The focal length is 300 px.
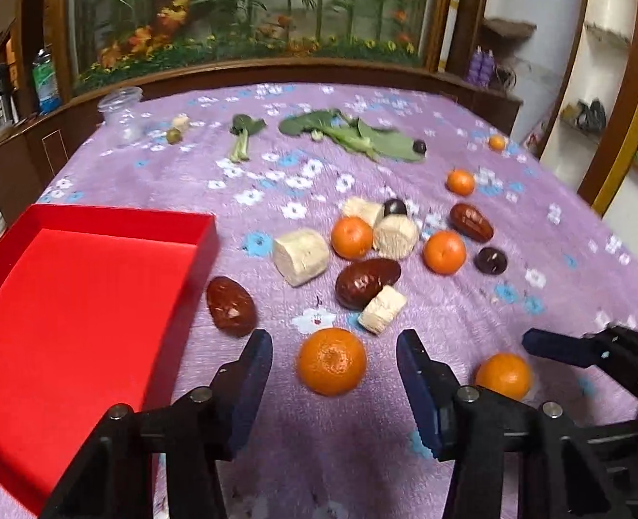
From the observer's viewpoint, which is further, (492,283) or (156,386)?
(492,283)

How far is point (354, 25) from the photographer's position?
1089 millimetres

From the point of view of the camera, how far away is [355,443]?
0.136 metres

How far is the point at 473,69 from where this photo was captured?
1.183 m

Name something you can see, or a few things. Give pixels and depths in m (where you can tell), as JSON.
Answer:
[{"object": "red tray", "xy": [59, 320]}, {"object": "purple flowered tablecloth", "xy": [384, 489], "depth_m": 0.117}, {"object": "small orange", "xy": [497, 142], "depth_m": 0.447}, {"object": "clear cup", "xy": [120, 114]}]

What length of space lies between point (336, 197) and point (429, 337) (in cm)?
16.6

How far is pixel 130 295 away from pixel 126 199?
0.492 ft

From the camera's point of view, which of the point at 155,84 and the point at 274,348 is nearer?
the point at 274,348

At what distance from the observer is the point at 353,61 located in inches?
45.13

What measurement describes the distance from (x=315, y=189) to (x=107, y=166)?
0.315 m

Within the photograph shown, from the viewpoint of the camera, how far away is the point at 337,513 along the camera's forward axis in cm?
10.7

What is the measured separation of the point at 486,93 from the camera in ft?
3.974

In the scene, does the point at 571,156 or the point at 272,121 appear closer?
the point at 272,121

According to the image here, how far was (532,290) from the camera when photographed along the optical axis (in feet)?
0.723

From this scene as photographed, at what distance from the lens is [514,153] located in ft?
1.498

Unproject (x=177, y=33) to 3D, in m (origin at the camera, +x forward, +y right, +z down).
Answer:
(0.889, -0.623, -0.958)

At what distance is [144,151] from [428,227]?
1.301 feet

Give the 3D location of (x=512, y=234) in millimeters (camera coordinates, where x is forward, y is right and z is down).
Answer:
(276, 212, -27)
